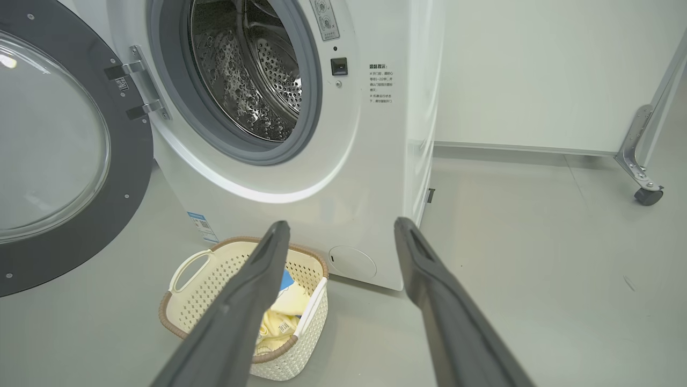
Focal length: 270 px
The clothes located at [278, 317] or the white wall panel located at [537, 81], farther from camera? white wall panel
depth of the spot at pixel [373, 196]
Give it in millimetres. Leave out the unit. 439
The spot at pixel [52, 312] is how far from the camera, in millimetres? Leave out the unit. 663
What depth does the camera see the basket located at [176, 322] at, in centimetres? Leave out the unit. 48.1
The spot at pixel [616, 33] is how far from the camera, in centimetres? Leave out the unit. 67.0
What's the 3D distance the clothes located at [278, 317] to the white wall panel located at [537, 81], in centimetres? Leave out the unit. 96.1
